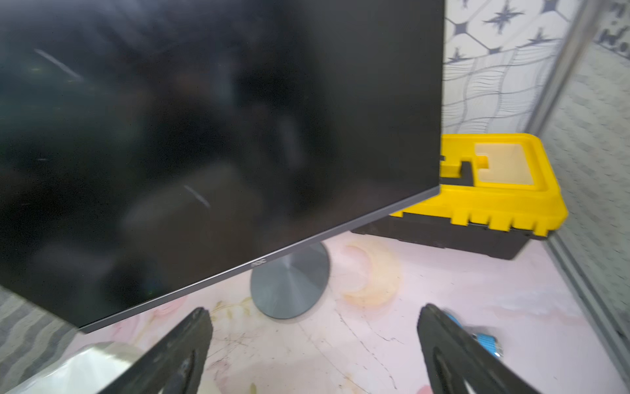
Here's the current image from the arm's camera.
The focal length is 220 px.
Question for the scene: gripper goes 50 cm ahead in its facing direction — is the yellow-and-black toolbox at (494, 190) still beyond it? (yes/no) No.
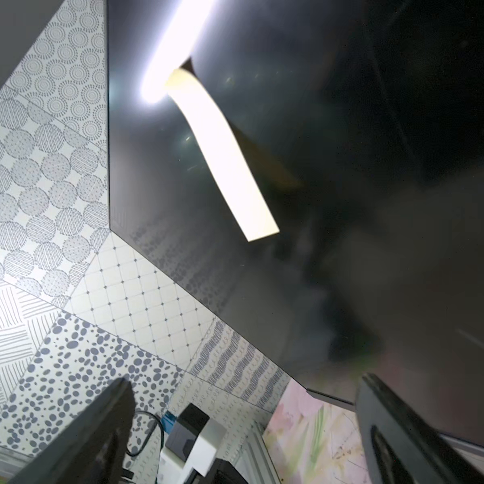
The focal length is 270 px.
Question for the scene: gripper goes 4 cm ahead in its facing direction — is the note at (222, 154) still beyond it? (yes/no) Yes.
